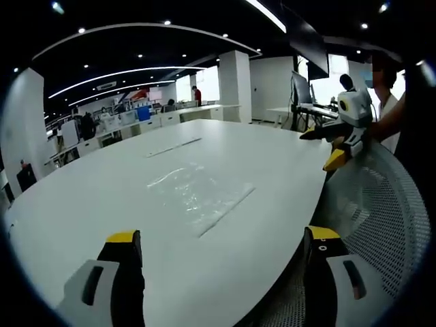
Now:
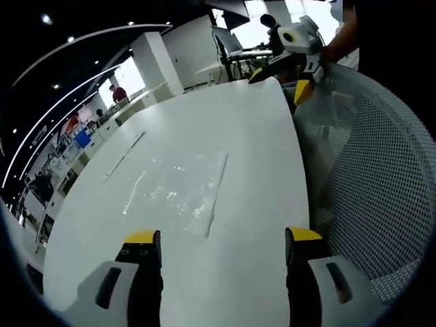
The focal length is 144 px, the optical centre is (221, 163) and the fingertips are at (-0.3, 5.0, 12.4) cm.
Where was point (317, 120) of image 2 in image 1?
[346, 195]
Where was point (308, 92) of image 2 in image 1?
[341, 163]
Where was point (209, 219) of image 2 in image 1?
[210, 226]
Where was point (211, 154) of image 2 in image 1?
[240, 182]
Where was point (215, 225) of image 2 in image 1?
[212, 233]
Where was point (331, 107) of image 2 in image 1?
[357, 185]
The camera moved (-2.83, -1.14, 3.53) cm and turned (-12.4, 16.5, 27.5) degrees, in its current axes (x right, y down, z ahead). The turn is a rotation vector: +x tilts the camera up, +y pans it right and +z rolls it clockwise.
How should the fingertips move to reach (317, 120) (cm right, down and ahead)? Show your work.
Same point in image 1: (346, 195)
Lens distortion: too large to triangulate
Depth ≈ 23.5 cm
Right of the camera ≈ 19.4 cm
Down from the camera ≈ -8.6 cm
From the fingertips = (right, down, depth) - fingertips = (19.4, -8.6, 23.5) - (-0.3, 5.0, 12.4) = (19.7, -13.6, 11.1) cm
Between the fingers? no
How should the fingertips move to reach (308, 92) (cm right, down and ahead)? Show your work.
Same point in image 1: (341, 163)
Lens distortion: too large to triangulate
Depth ≈ 18.6 cm
Right of the camera ≈ 14.7 cm
Down from the camera ≈ -11.9 cm
From the fingertips = (right, down, depth) - fingertips = (14.7, -11.9, 18.6) - (-0.3, 5.0, 12.4) = (15.0, -16.9, 6.2) cm
Between the fingers? no
